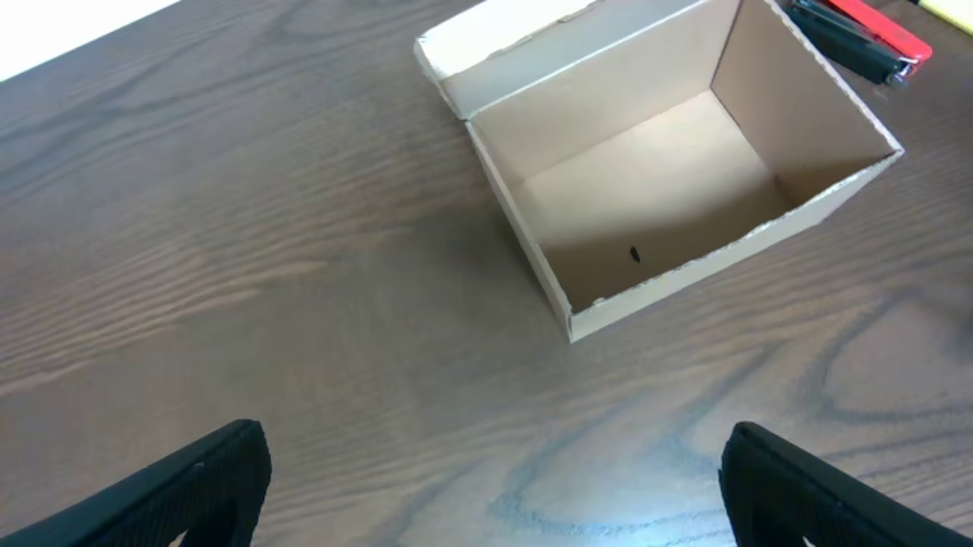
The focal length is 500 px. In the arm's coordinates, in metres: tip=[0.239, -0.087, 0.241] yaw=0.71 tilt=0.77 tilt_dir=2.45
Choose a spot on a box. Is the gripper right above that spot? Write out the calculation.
Box: at (677, 135)
Spot straight below the gripper: (546, 435)
Error right in the image ≈ 0.106 m
Error up in the image ≈ 0.219 m
Image right, in the arm's axes = (cos(yaw), sin(yaw)) = (cos(0.71), sin(0.71)) = (0.758, 0.652)
Image up, in the arm's axes = (-sin(yaw), cos(yaw)) = (-0.652, 0.758)
Move = error right * image right + error up * image up = 0.106 * (0.758, 0.652) + 0.219 * (-0.652, 0.758) = (-0.062, 0.235) m
New position = tip + move = (0.239, -0.087) + (-0.062, 0.235) = (0.177, 0.148) m
Length of the move = sqrt((-0.062)^2 + 0.235^2) = 0.243 m
Lined up (within 0.02 m)? 0.243 >= 0.02, so no
